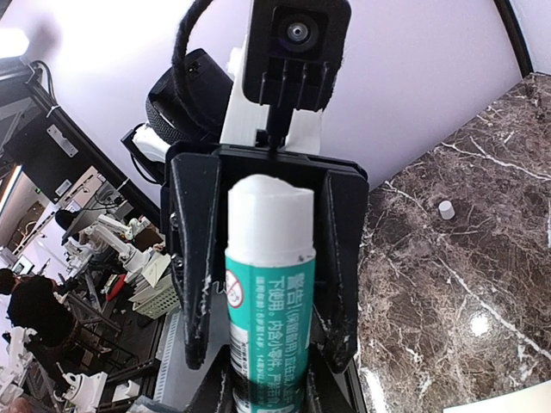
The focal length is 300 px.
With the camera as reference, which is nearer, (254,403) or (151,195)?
(254,403)

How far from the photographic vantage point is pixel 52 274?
2.698 meters

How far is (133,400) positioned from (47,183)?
1.984 ft

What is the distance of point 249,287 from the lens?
7.3 centimetres

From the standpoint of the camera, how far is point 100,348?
2.274 m

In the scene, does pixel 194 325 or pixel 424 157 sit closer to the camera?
pixel 194 325

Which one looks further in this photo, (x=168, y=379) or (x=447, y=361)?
(x=168, y=379)

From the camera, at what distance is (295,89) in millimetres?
110

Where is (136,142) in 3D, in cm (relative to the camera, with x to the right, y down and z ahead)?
(-20.0, -9.9, 41.3)

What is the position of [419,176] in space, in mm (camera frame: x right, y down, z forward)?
(313, -62, 551)

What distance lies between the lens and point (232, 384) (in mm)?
80

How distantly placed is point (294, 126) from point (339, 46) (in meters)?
0.049

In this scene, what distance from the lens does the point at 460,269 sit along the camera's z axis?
35.6 centimetres

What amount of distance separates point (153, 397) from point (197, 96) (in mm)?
690

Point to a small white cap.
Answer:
(445,207)

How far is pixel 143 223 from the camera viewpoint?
1.130 metres

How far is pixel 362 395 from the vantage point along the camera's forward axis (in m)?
0.321

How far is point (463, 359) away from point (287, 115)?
347mm
